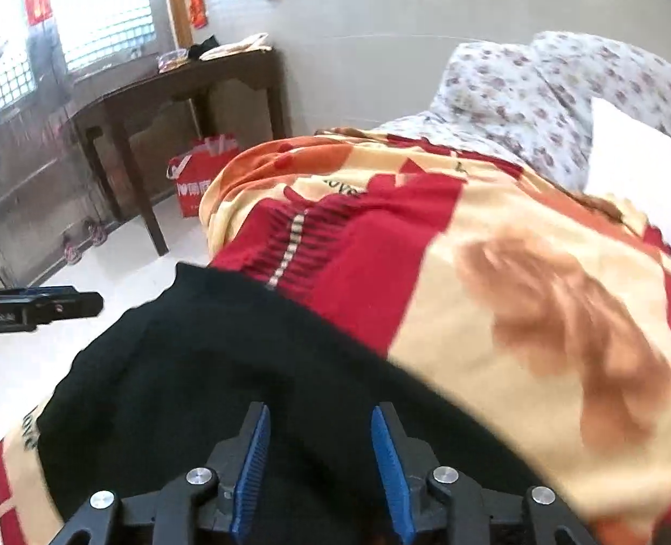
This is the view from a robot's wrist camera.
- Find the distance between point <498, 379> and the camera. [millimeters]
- Approximately 188 mm.
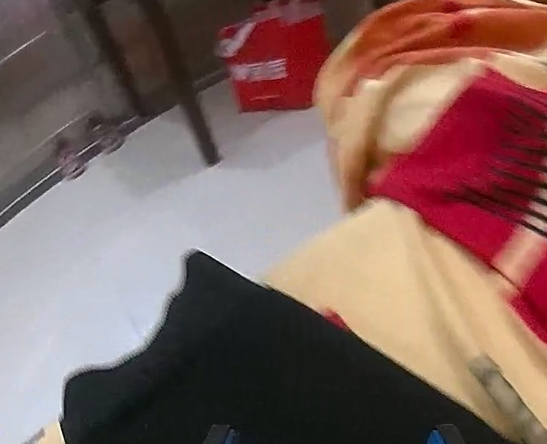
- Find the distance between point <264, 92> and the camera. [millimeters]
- Approximately 1596 mm.
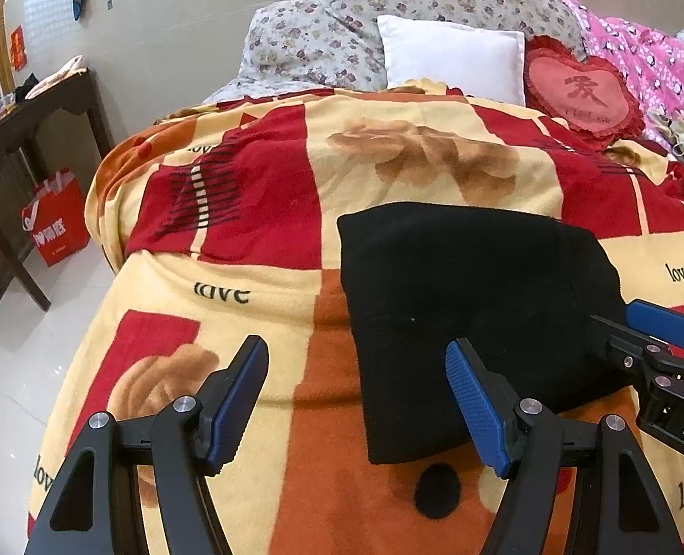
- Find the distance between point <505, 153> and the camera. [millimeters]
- Approximately 269 mm.
